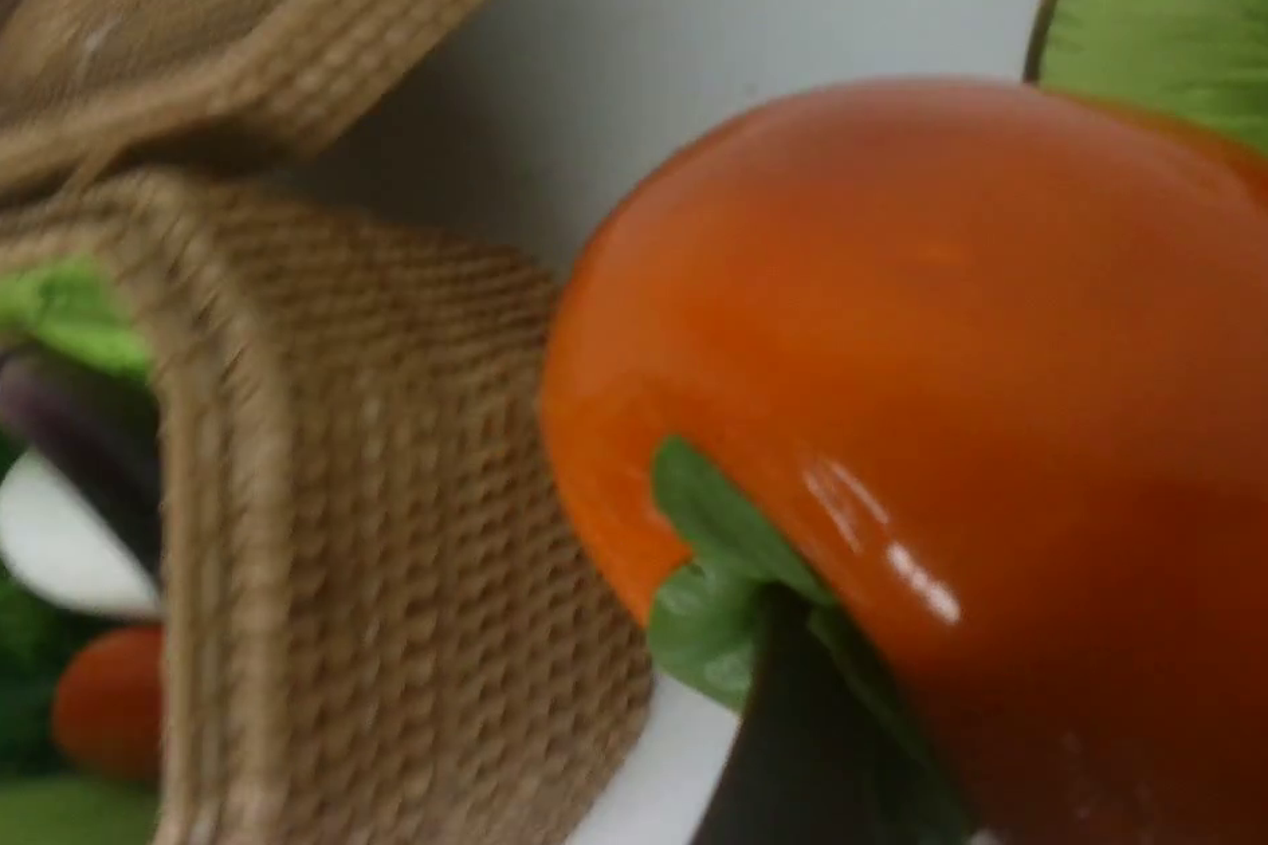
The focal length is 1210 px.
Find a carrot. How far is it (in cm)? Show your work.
Location: (106, 698)
Edge pixels: (106, 777), (108, 634)
Size in the image = √((108 − 106)² + (777 − 634)²) = 143 px
Actual size ≈ 3.9 cm
Distance = focal length × actual size ÷ size in the image = 1210 × 3.9 ÷ 143 = 33.0 cm
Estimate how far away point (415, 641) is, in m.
0.237
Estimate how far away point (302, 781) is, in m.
0.214
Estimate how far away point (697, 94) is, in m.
0.304
